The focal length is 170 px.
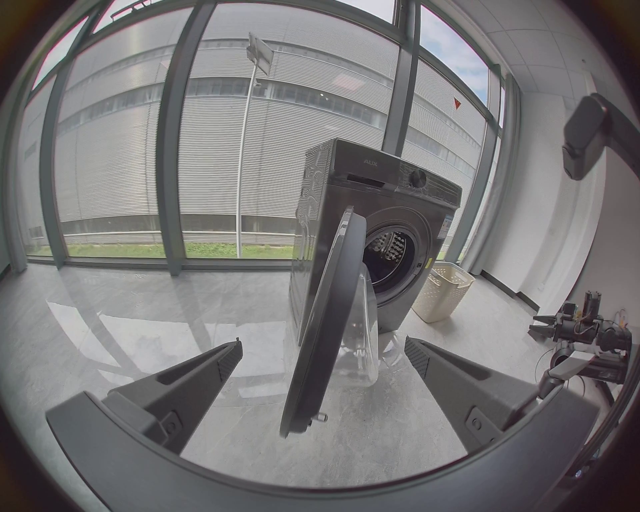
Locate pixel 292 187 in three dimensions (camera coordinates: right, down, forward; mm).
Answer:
(-184, -463, 1130)

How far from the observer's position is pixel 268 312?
0.92 metres

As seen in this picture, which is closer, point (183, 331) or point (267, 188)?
point (183, 331)

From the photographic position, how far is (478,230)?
1.72 metres

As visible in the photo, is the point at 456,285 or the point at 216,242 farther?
the point at 216,242

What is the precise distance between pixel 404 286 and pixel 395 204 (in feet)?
1.31

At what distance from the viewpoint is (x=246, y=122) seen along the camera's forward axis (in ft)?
2.78

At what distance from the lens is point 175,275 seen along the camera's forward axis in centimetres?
99.6

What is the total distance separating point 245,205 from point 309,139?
61.2 cm

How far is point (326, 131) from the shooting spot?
1001 millimetres

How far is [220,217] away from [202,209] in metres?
0.14

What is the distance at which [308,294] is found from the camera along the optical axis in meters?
0.59

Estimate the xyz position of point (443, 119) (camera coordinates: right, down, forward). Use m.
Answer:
(1.116, -1.225, 1.088)

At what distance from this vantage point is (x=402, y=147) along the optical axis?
1.03 metres

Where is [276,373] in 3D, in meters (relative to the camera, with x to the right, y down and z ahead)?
(-0.177, 0.485, 0.618)

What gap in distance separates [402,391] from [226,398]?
72.3cm

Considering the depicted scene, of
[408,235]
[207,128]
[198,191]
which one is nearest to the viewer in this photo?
[408,235]

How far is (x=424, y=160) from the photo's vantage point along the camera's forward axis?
4.058 feet

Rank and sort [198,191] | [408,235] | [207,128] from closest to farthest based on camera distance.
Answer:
[408,235], [207,128], [198,191]

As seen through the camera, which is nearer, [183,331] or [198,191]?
[183,331]

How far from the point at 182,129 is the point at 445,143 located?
2085 millimetres

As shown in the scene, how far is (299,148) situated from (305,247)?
775mm

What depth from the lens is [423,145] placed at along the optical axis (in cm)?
116.2
